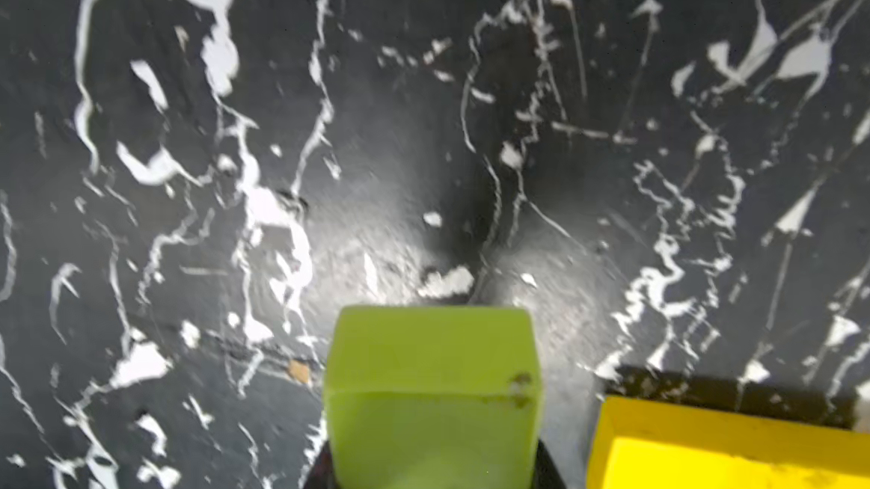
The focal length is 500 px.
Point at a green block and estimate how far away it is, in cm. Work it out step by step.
Pixel: (432, 374)
Opposite edges: (333, 458), (533, 459)
Size in pixels = √((533 − 333)² + (459 − 458)²) = 200 px
True size ≈ 3.0 cm
Distance = focal length × true size ÷ size in pixels = 500 × 3.0 ÷ 200 = 7.5 cm
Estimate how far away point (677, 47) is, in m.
0.107
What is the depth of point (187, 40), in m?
0.120
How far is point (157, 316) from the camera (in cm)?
14.8
